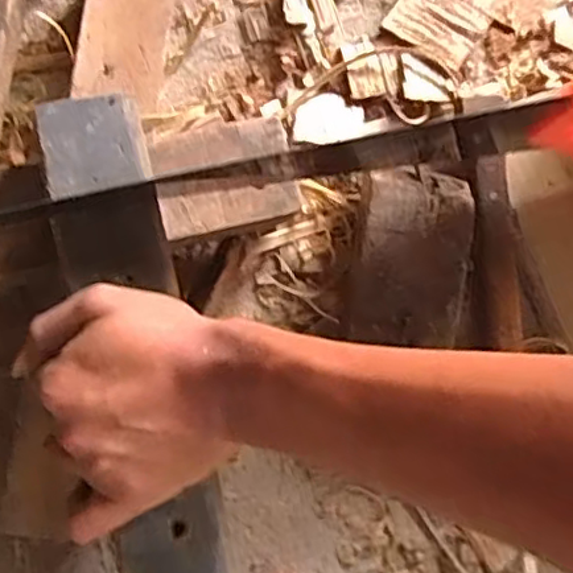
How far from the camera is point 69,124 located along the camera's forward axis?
37.4 centimetres

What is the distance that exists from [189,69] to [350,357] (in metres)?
0.298

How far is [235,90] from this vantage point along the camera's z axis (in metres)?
0.511

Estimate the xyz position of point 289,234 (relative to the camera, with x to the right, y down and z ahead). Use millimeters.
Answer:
(1, -35, 498)

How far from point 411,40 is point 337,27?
52mm

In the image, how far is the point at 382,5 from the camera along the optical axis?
21.54 inches

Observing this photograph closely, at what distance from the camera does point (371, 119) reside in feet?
1.718

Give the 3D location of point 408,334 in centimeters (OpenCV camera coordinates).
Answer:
(7.0, 2.8, 45.7)

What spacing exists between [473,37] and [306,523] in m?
0.351

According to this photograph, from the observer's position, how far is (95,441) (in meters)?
0.329

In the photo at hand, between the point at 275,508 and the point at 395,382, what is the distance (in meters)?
0.239

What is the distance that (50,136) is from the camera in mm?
369

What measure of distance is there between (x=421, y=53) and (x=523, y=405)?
0.352 metres

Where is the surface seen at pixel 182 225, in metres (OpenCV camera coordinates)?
(-0.061, -0.036, 0.428)

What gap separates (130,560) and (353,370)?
156 mm

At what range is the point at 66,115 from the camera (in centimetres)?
37.4

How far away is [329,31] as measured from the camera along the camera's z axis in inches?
20.78

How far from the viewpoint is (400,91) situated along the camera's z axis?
0.522 m
